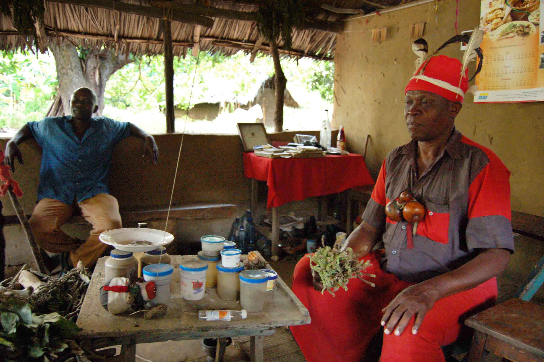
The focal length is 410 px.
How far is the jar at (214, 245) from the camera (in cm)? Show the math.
Endpoints: (200, 239), (225, 239)
True span ~ 8.2 cm
Span in pixels = 225 - 200 = 25 px
Depth = focal length * true span / span in pixels = 410 * 8.2 / 25 = 134.5 cm
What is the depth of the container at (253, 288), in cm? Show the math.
Endpoints: (253, 269), (253, 312)
True span ~ 12.2 cm
Span in pixels = 312 - 269 = 43 px
Depth = focal length * true span / span in pixels = 410 * 12.2 / 43 = 116.3 cm
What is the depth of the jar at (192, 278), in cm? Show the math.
Endpoints: (193, 260), (193, 300)
True span ~ 12.3 cm
Span in pixels = 300 - 260 = 40 px
Depth = focal length * true span / span in pixels = 410 * 12.3 / 40 = 126.1 cm
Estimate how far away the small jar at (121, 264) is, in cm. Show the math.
Endpoints: (131, 252), (105, 284)
True span ~ 13.4 cm
Span in pixels = sqrt((131 - 105)**2 + (284 - 252)**2) = 41 px
Depth = focal length * true span / span in pixels = 410 * 13.4 / 41 = 134.0 cm
